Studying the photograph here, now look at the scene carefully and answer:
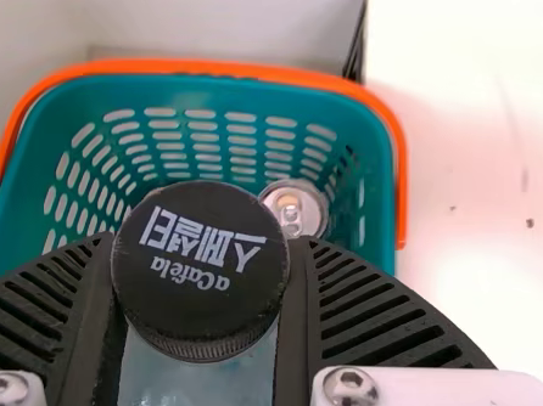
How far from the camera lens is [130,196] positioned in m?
0.483

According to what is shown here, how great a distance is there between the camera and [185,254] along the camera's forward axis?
0.105 meters

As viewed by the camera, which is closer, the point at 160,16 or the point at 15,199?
the point at 15,199

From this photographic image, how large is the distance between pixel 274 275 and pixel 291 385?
3.0 cm

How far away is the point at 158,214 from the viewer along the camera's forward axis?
0.361 feet

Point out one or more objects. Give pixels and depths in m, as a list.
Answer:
- black screw cap (202, 285): 0.102 m

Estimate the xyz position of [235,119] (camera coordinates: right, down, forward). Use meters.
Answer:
(-0.031, -0.070, 0.401)

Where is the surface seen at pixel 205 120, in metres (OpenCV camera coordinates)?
(-0.057, -0.070, 0.404)

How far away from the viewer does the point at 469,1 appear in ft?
1.413

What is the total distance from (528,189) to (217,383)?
0.342m

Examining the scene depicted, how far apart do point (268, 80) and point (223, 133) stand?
81 millimetres

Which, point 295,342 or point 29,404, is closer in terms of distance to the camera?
point 29,404

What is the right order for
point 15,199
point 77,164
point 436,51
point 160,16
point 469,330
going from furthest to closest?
1. point 160,16
2. point 436,51
3. point 77,164
4. point 469,330
5. point 15,199

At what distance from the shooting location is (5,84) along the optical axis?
16.77 inches

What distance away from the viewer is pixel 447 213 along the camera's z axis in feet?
1.218

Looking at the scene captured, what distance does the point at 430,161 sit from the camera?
384 millimetres

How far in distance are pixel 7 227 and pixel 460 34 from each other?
0.392 m

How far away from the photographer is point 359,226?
1.129 ft
